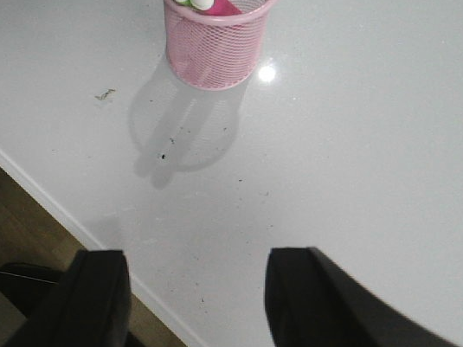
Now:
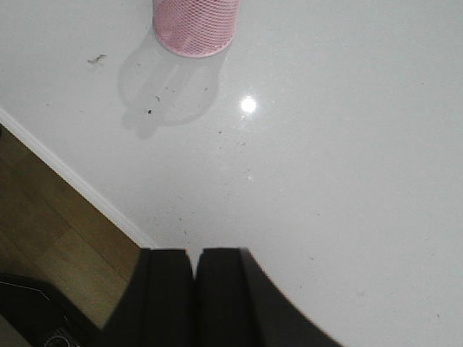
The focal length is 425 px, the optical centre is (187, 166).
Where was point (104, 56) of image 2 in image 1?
[113, 91]
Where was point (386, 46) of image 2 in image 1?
[428, 73]
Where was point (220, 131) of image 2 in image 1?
[240, 179]
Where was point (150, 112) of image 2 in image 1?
[163, 156]
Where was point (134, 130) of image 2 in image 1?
[147, 178]
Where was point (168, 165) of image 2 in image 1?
[184, 220]
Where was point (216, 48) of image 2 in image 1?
[237, 80]
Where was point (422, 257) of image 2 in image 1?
[461, 327]
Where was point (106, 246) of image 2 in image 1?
hidden
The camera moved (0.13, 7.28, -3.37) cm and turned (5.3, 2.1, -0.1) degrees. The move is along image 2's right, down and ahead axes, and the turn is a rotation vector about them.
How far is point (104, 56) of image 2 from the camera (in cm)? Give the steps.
Match in image 1: (113, 91)
Lens distortion: small
Without the rotation = (113, 91) rotated by (-5.3, -2.1, 0.1) degrees = (98, 130)
Disparity in y = 130 - 56 = 74 px
Pixels from centre = 130 - 166 = -36 px
Depth = (focal length * move down - pixels from centre * move ahead) / disparity = (425 * 7.28 - (-36) * (-3.37)) / 74 = (3094 - 121.32) / 74 = 2972.68 / 74 = 40.2 cm
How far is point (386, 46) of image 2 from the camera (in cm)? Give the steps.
Match in image 1: (428, 73)
Lens distortion: small
Without the rotation = (428, 73) rotated by (-5.3, -2.1, 0.1) degrees = (404, 115)
Disparity in y = 115 - 46 = 69 px
Pixels from centre = 115 - 166 = -51 px
Depth = (focal length * move down - pixels from centre * move ahead) / disparity = (425 * 7.28 - (-51) * (-3.37)) / 69 = (3094 - 171.87) / 69 = 2922.13 / 69 = 42.3 cm
